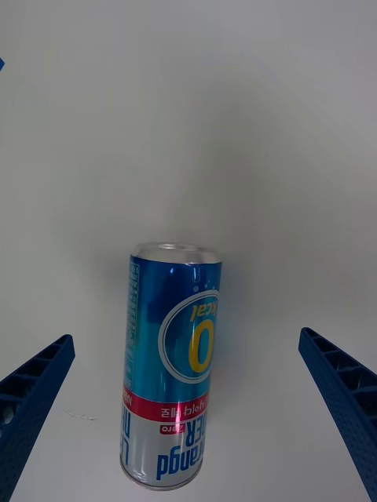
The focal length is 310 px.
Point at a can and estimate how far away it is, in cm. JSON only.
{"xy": [172, 302], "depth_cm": 15.6}
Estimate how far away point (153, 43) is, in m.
0.200
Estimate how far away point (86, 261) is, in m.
0.230
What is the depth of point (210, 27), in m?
0.188
